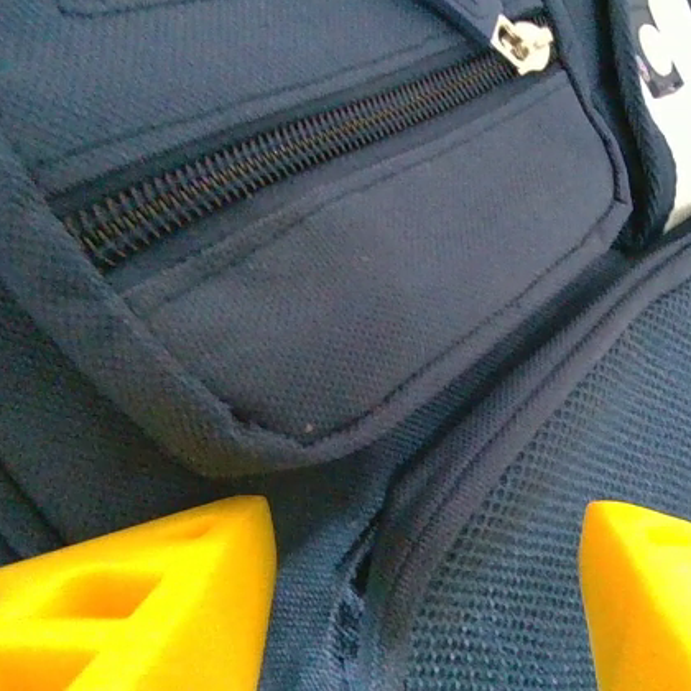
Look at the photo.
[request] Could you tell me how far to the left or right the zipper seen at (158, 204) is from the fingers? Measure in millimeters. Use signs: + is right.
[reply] -33
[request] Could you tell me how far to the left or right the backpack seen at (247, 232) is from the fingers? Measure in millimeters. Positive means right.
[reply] -24
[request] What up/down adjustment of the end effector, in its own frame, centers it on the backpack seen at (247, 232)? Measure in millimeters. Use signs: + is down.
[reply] -43
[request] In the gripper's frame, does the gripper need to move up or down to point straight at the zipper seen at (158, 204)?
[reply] up
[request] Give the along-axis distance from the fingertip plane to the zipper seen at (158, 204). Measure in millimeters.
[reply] 6
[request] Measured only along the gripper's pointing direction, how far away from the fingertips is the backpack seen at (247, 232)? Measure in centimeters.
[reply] 1.0
